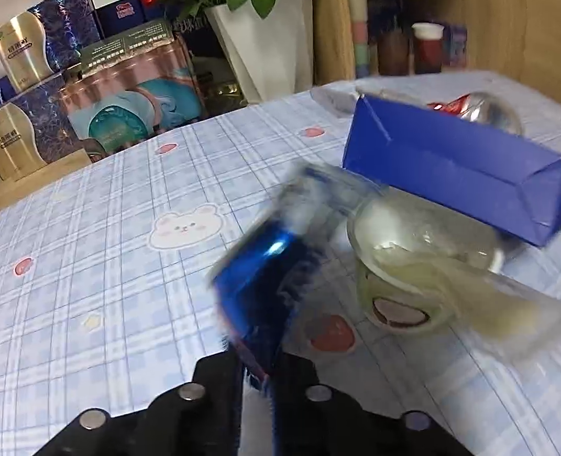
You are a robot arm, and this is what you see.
farther from viewpoint the spot at (129, 314) vs the spot at (4, 292): spot at (4, 292)
closer to camera (the spot at (268, 53) vs the spot at (334, 268)): spot at (334, 268)
depth reading for the spot at (310, 404) (inches): 2.9
the spot at (107, 82) camera depth (inches): 14.5
depth at the spot at (378, 69) (inches): 23.5
Euclidean the spot at (268, 53)–the spot at (107, 82) (inches): 9.5
